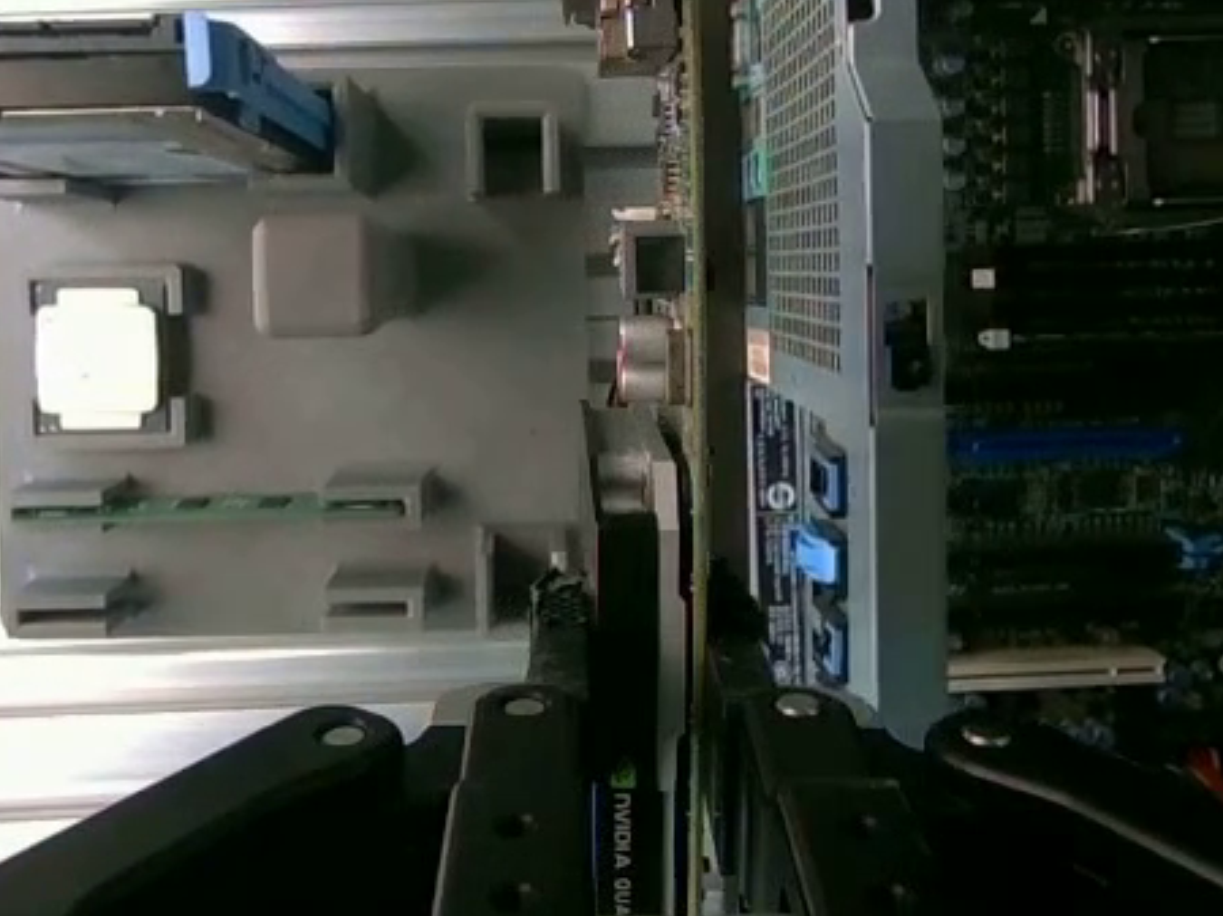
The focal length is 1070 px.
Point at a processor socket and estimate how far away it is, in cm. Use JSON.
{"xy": [1197, 112], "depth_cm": 38.5}
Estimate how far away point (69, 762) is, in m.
0.41
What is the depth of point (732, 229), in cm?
39.1
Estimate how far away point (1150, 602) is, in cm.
39.3
